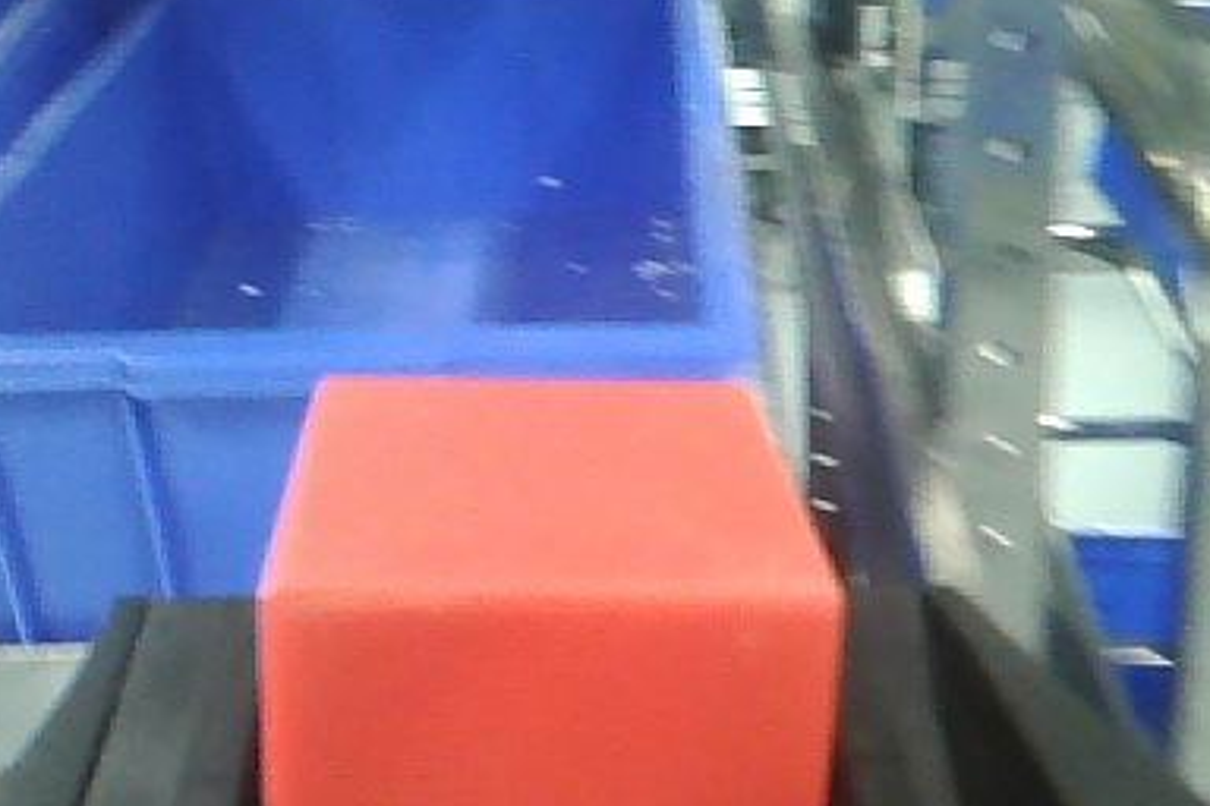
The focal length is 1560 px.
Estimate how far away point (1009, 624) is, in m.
0.774
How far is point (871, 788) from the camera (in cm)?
9.0
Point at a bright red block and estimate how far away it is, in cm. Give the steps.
Position in the image: (553, 602)
Opposite edges: (266, 719), (833, 719)
Span in the image = 833 - 266 = 567 px
True span ≈ 3.2 cm
Distance = focal length · true span / span in the image = 1560 · 3.2 / 567 = 8.8 cm
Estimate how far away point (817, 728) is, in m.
0.091
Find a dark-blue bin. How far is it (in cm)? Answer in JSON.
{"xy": [288, 187], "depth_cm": 103.4}
